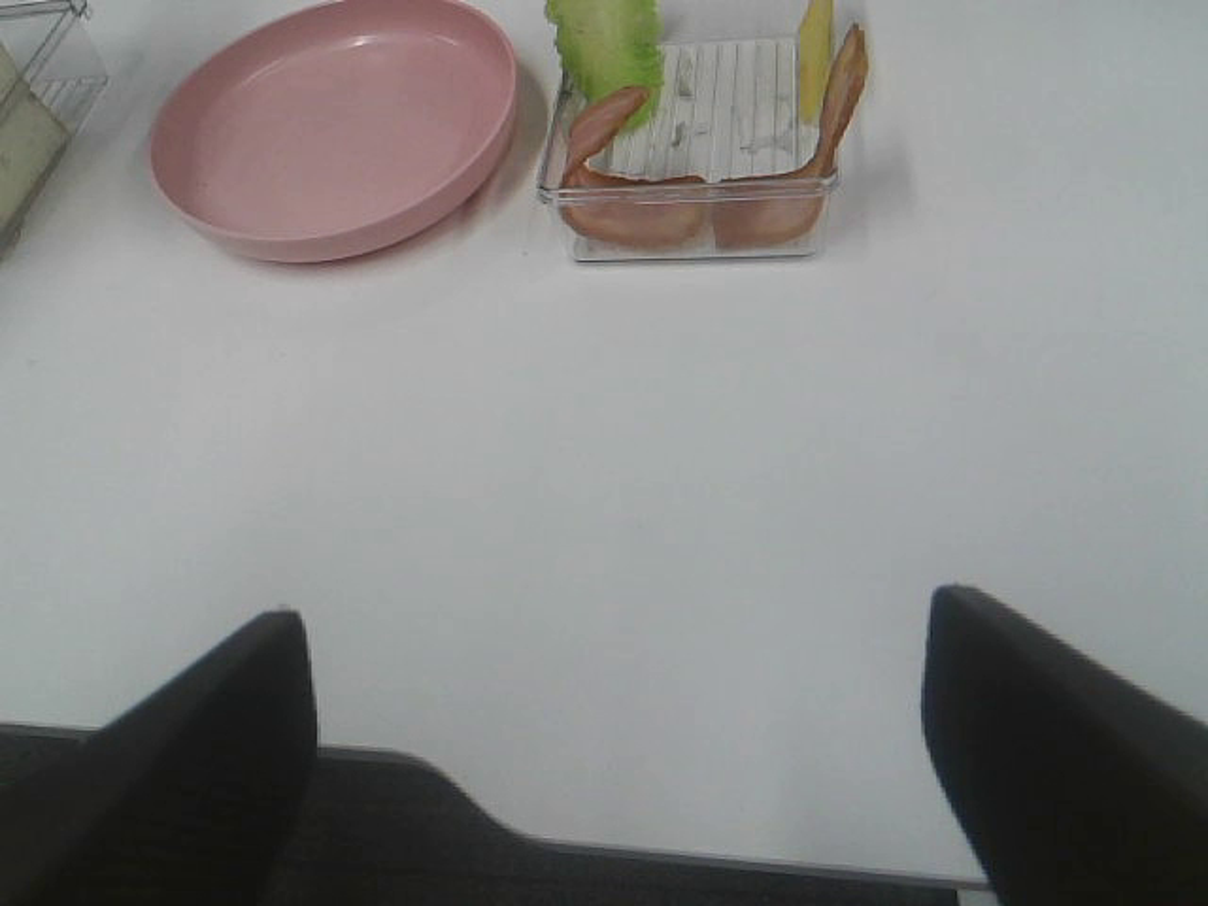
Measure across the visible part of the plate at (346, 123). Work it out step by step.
Actual span ≈ 19.4 cm
Edges: (169, 198), (514, 60)
Apparent span = √((514 − 169)² + (198 − 60)²) = 372 px
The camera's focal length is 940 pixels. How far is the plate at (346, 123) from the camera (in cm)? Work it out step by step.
Depth = focal length × actual span / apparent span = 940 × 19.4 / 372 = 49.0 cm
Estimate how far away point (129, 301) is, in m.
0.486
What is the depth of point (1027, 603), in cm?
32.9
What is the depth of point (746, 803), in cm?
30.7
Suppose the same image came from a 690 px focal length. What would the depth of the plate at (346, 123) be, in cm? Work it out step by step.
Depth = focal length × actual span / apparent span = 690 × 19.4 / 372 = 36.0 cm
